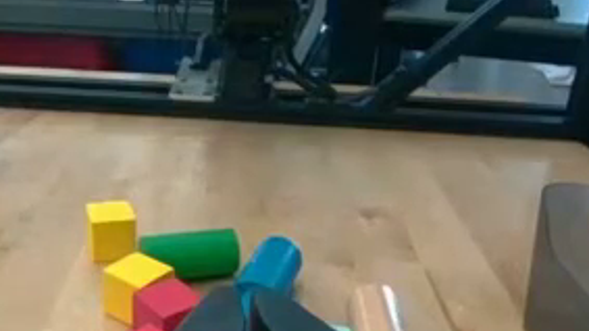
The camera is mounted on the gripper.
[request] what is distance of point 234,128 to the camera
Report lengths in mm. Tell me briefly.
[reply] The camera sees point 234,128 at a depth of 717 millimeters.
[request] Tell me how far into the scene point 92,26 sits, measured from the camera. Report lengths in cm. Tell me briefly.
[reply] The distance between the lens and point 92,26 is 239.7 centimeters.
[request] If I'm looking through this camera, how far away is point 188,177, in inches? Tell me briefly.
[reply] Point 188,177 is at a depth of 22.9 inches.
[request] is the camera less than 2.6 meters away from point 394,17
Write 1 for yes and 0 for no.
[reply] 1
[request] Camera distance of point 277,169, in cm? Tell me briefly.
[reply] Point 277,169 is at a depth of 61.5 centimeters.
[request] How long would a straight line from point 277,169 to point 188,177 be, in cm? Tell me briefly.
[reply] The Euclidean distance from point 277,169 to point 188,177 measures 8.4 centimeters.
